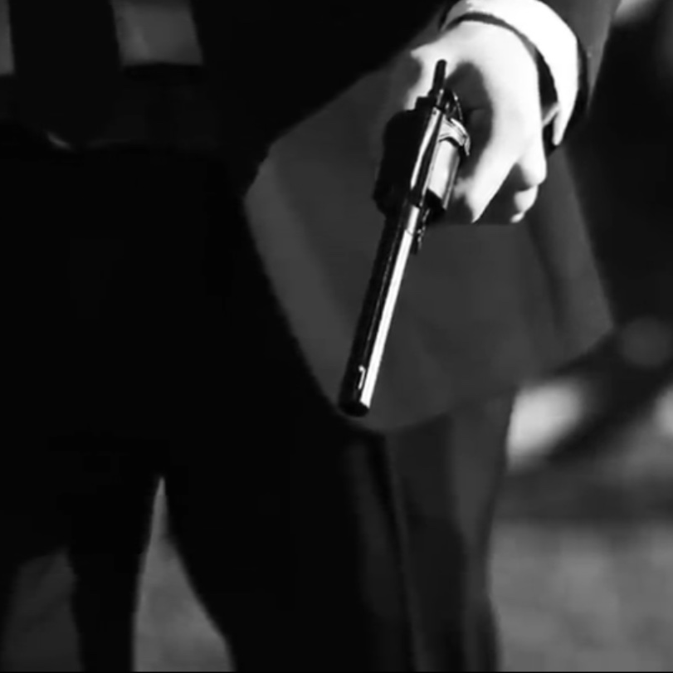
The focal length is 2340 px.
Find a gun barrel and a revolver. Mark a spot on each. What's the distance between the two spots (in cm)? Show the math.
Gun barrel: pixel (379, 312), depth: about 117.2 cm
Revolver: pixel (407, 221), depth: about 118.5 cm
Difference in the image plane: about 4.8 cm
Depth difference = 118.5 - 117.2 = 1.3 cm
Straight-line distance = sqrt(difference in the image plane^2 + depth difference^2) = sqrt(4.8^2 + 1.3^2) = 5.0 cm
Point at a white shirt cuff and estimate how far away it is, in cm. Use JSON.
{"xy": [541, 40], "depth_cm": 128.2}
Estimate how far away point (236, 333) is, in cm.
135.9
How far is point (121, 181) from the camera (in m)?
1.353
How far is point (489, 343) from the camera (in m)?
1.402
